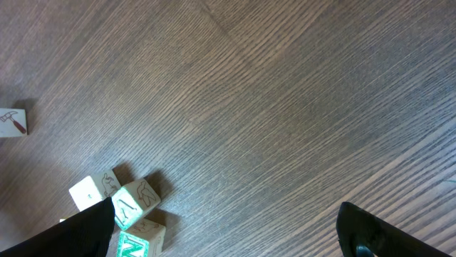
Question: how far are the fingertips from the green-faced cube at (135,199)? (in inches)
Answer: 5.1 inches

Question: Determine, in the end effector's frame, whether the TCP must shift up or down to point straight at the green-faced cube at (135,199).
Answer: down

